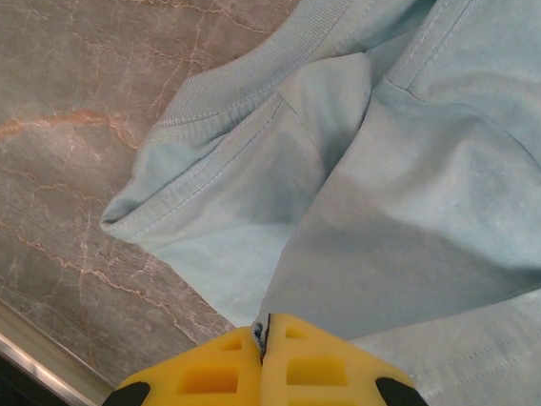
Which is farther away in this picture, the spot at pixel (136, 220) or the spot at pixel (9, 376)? the spot at pixel (9, 376)
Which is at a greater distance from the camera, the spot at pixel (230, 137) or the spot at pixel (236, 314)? the spot at pixel (236, 314)
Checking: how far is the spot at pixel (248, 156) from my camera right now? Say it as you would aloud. sixteen centimetres
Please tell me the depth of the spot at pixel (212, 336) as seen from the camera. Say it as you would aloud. twenty centimetres
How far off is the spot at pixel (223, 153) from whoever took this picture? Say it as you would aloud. sixteen centimetres
